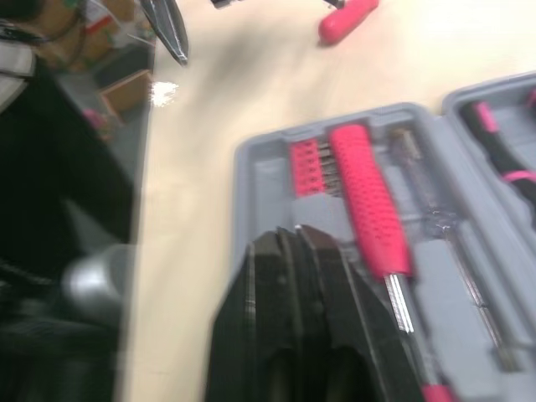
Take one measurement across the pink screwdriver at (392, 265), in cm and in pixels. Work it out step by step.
Actual size ≈ 1.6 cm
Endpoints: (372, 271), (409, 260)
Apparent size = sqrt((409 - 372)^2 + (271 - 260)^2) = 39 px
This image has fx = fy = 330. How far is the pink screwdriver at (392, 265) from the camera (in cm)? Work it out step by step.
Distance = focal length * actual size / apparent size = 330 * 1.6 / 39 = 13.5 cm
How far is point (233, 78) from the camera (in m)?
0.29
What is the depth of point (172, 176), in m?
0.22
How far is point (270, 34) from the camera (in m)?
0.33
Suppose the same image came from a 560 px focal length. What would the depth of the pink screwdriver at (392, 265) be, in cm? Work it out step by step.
Distance = focal length * actual size / apparent size = 560 * 1.6 / 39 = 23.0 cm
